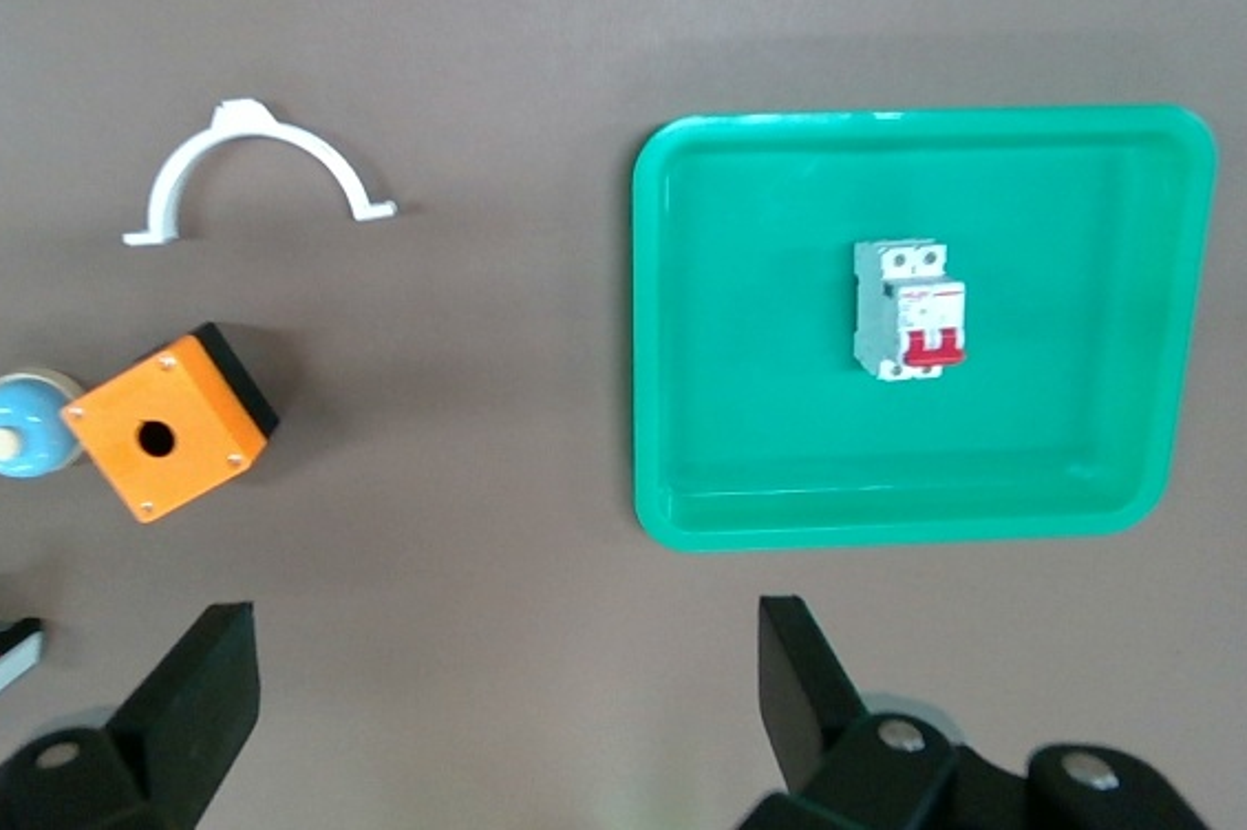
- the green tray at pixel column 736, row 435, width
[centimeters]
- It measures about 33.3 cm.
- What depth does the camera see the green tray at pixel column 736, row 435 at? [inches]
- The camera is 21.1 in from the green tray at pixel column 736, row 435.
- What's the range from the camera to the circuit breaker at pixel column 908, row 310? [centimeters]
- Its depth is about 45.3 cm.
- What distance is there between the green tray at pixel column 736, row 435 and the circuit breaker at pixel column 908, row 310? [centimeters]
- That's roughly 13.8 cm.
